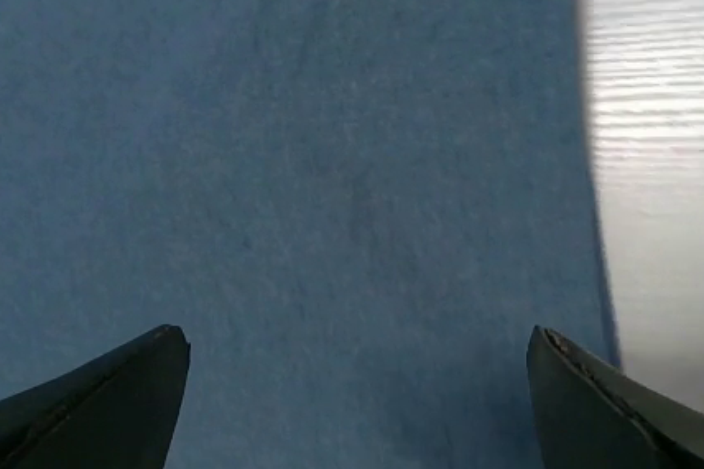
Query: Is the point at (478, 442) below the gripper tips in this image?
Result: Yes.
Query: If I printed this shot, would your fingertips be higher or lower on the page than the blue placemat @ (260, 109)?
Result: Lower.
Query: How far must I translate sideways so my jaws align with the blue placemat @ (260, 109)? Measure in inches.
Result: 2.0 inches left.
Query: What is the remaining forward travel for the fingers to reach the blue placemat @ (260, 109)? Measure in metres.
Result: 0.162 metres.
